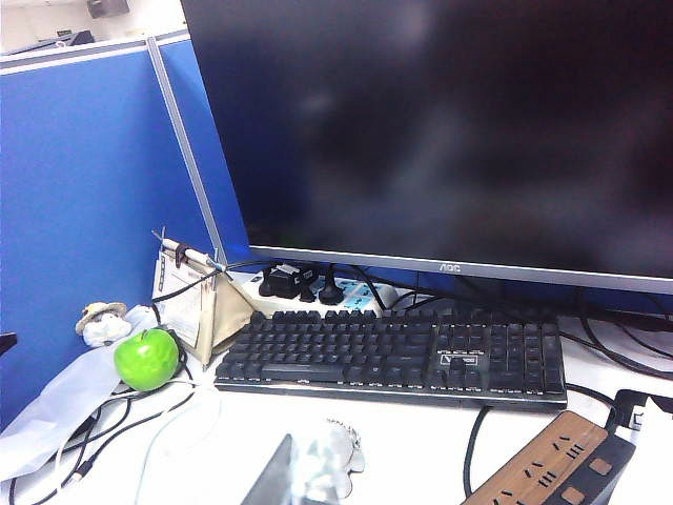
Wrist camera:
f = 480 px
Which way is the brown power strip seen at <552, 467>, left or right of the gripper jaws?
Right
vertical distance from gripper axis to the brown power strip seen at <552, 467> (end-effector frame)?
Down 29.5 cm
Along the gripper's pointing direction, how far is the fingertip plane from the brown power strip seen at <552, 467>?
Around 19.8 cm
